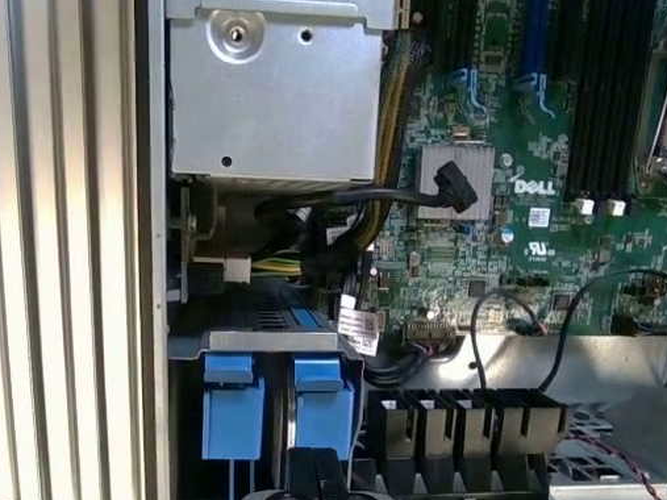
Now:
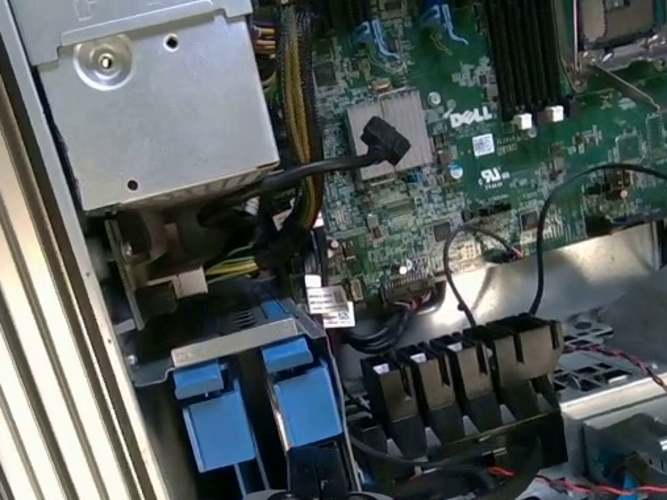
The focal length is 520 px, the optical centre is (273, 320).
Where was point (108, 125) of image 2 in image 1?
[221, 96]
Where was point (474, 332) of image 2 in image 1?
[484, 394]
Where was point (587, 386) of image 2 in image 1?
[578, 476]
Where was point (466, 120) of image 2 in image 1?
[529, 189]
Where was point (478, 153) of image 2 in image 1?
[532, 223]
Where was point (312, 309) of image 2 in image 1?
[340, 329]
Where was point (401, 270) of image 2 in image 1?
[429, 314]
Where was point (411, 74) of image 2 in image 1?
[491, 130]
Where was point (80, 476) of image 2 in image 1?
[57, 427]
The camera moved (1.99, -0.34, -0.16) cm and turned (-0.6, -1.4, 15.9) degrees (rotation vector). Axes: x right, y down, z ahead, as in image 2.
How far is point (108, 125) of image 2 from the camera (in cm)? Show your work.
In image 1: (221, 96)
Lens distortion: small
Corrected for the turn = (221, 96) rotated by (0.6, 1.4, -15.9) degrees = (173, 112)
Shift in x = 173 - 108 = 65 px
Pixels from centre = 173 - 273 = -100 px
Depth = (focal length × move right - pixels from centre × move ahead) / shift = (520 × 1.99 - (-100) × (-0.16)) / 65 = (1034.8 - 16) / 65 = 1018.8 / 65 = 15.7 cm
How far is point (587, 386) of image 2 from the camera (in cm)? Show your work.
In image 1: (578, 476)
Lens distortion: small
Corrected for the turn = (578, 476) rotated by (0.6, 1.4, -15.9) degrees = (625, 380)
Shift in x = 625 - 587 = 38 px
Pixels from centre = 625 - 273 = 352 px
Depth = (focal length × move right - pixels from centre × move ahead) / shift = (520 × 1.99 - 352 × (-0.16)) / 38 = (1034.8 - (-56.32)) / 38 = 1091.12 / 38 = 28.7 cm
